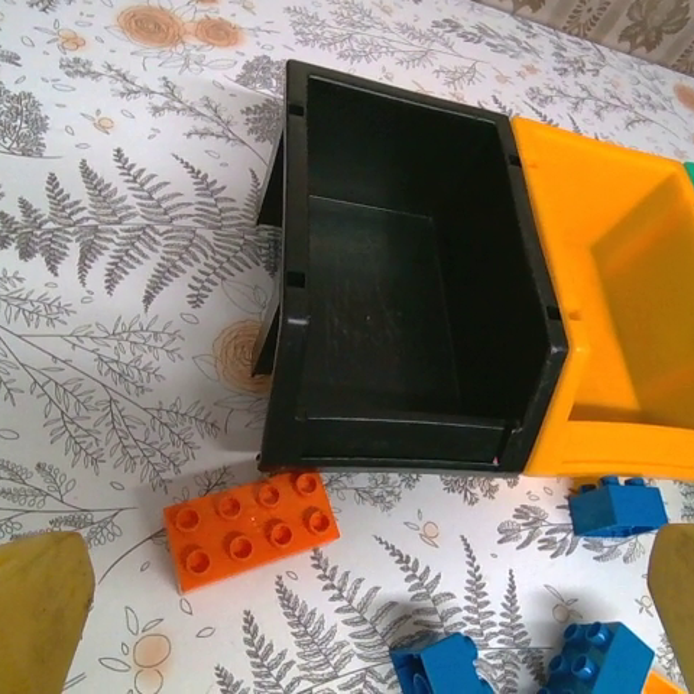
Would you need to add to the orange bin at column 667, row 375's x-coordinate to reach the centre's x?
no
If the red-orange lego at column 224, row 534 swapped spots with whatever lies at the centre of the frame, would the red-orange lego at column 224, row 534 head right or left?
right
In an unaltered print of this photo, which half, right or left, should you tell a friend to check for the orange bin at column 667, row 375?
right
